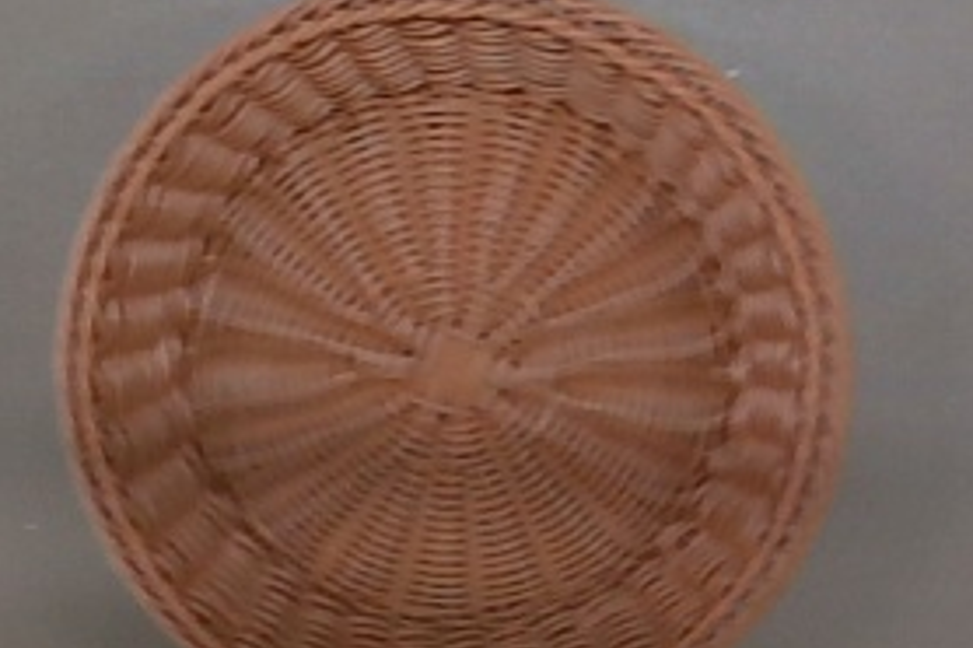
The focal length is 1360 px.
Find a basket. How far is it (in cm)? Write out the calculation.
Location: (453, 338)
Edge pixels: (68, 411), (843, 315)
Span in pixels = sqrt((843 - 68)^2 + (411 - 315)^2) = 781 px
True span: about 29.0 cm
Depth = focal length * true span / span in pixels = 1360 * 29.0 / 781 = 50.5 cm
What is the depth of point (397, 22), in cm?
48.6
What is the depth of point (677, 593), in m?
0.54
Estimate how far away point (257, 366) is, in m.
0.55
